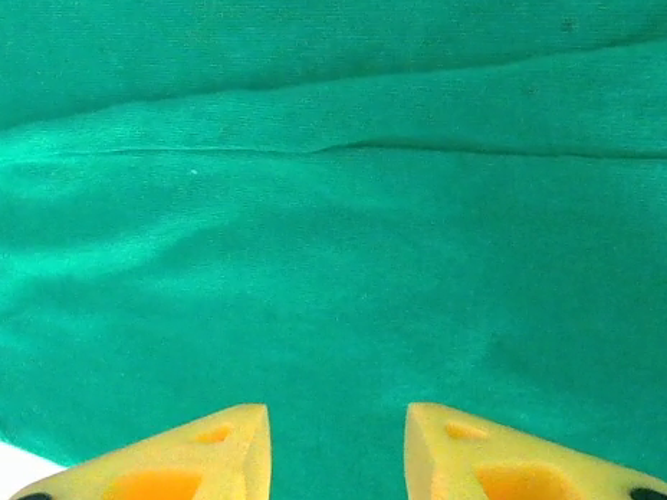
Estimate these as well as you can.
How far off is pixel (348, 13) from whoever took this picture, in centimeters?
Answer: 11.4 cm
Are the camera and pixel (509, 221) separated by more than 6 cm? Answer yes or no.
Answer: yes
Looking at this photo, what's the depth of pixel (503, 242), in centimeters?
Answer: 11.6 cm
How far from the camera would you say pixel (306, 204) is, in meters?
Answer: 0.133 m
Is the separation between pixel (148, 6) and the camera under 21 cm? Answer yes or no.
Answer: yes
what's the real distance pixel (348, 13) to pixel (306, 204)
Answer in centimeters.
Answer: 4.4 cm
